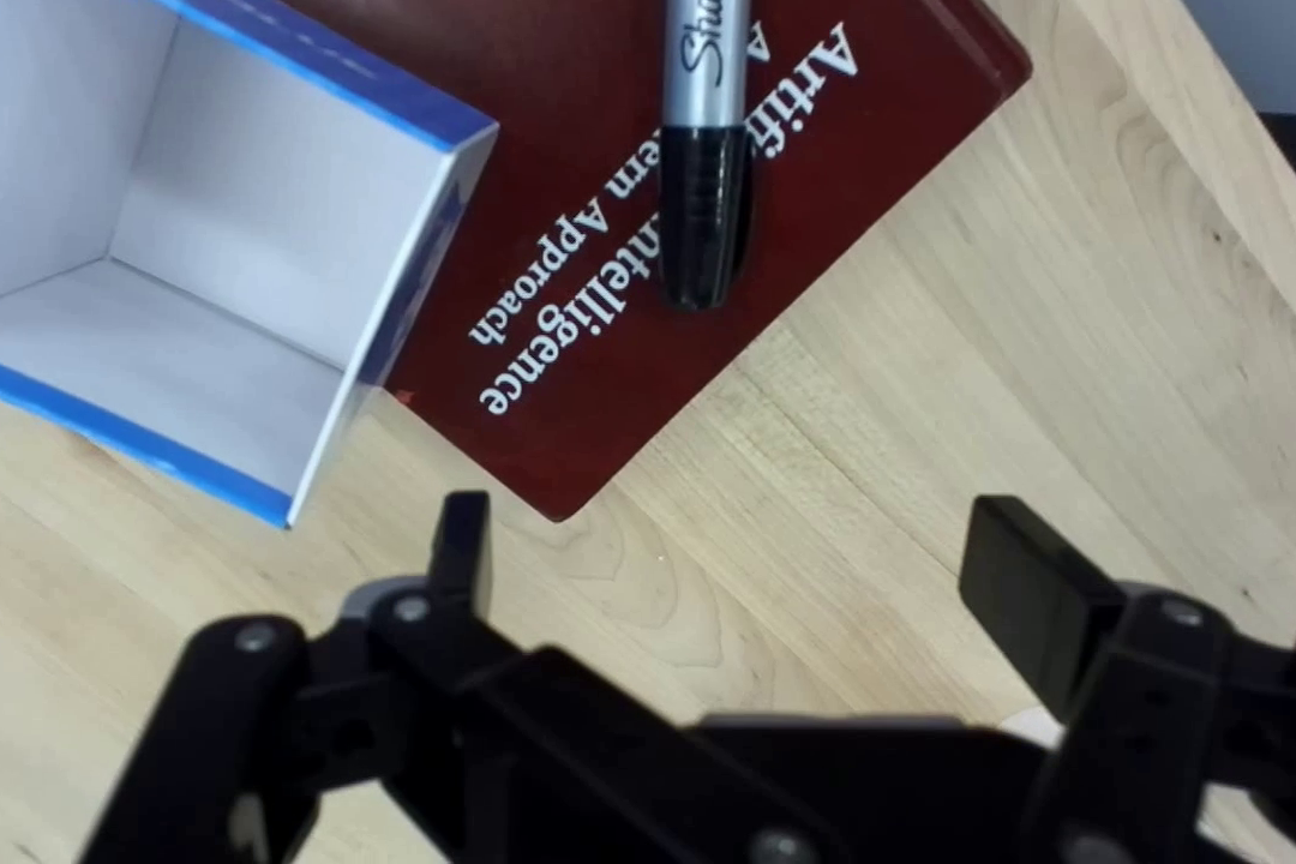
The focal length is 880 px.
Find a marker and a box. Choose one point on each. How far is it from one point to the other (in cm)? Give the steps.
Marker: at (705, 157), depth ≈ 22.8 cm
Box: at (189, 241), depth ≈ 25.8 cm
Offset across the image ≈ 14.7 cm
Depth offset = 25.8 - 22.8 = 3.0 cm
Straight-line distance = √(offset across the image² + depth offset²) = √(14.7² + 3.0²) = 15.0 cm
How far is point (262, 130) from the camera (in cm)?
24.6
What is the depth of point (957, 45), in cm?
23.5
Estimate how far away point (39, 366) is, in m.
0.194
